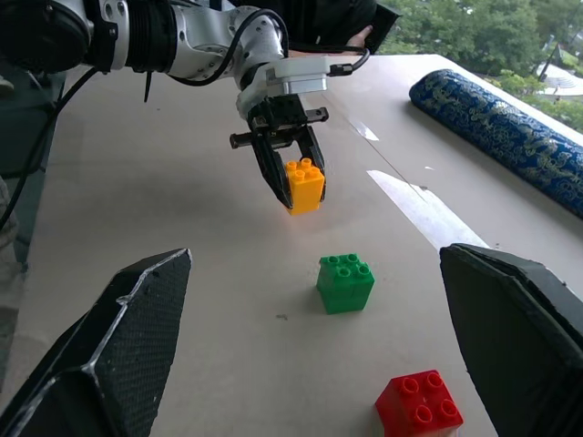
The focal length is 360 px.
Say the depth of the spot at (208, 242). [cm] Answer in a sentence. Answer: The spot at (208, 242) has a depth from the camera of 32.7 cm.
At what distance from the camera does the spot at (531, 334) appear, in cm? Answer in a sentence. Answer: The spot at (531, 334) lies at roughly 6.3 cm from the camera.
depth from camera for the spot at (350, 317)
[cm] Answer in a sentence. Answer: The distance between the lens and the spot at (350, 317) is 28.4 cm.
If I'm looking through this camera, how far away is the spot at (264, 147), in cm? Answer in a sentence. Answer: In this image, the depth of the spot at (264, 147) is roughly 32.8 cm.
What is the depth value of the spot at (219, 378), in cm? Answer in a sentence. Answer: Along the camera's viewing axis, the spot at (219, 378) is 23.8 cm out.
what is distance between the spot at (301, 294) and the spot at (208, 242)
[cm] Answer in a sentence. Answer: Going straight from the spot at (301, 294) to the spot at (208, 242) covers 9.8 cm.
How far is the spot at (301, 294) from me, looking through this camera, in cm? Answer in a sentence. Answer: As far as I can tell, the spot at (301, 294) is 29.6 cm from the camera.
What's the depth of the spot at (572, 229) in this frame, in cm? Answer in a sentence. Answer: Seen from the camera, the spot at (572, 229) lies at a depth of 41.6 cm.
